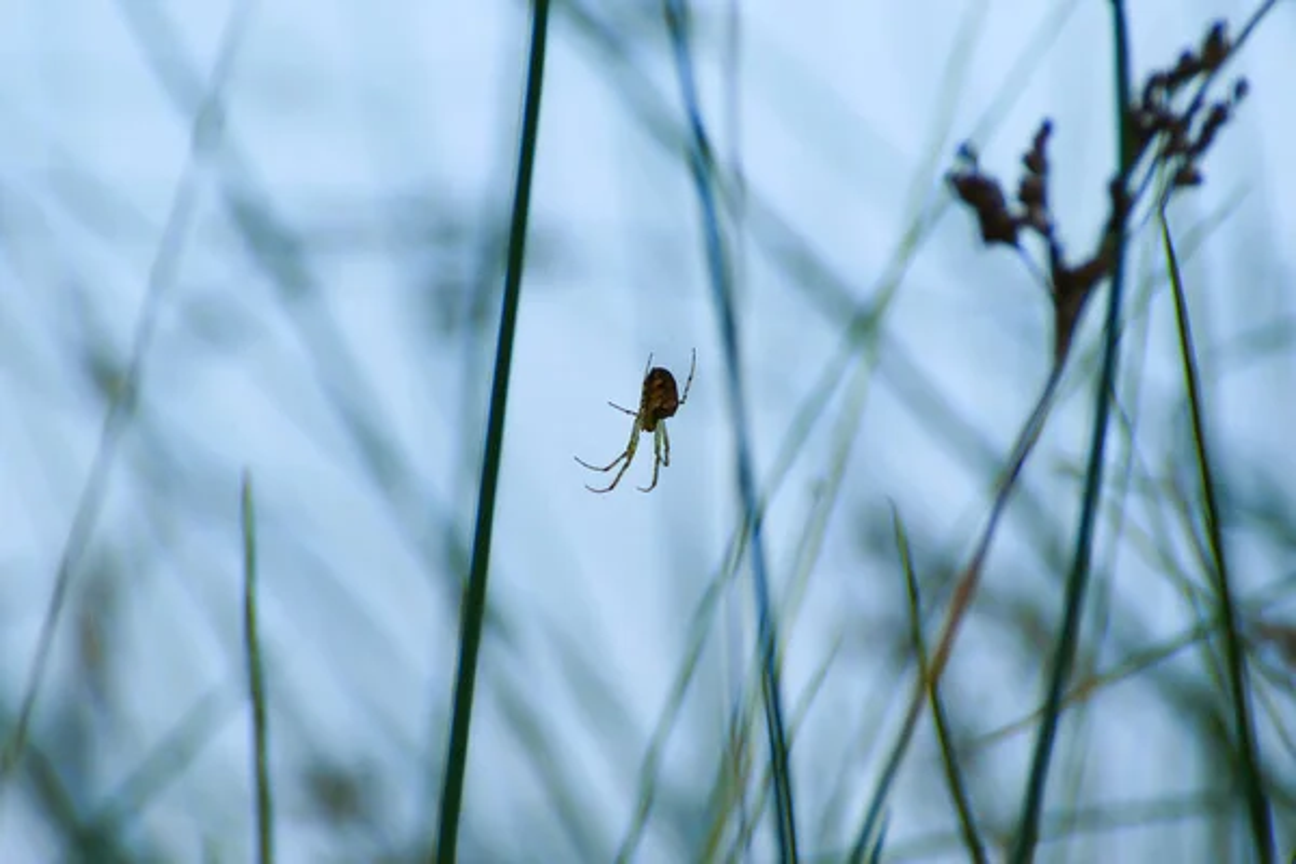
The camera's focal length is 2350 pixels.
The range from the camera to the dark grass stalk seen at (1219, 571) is 25.6 cm.
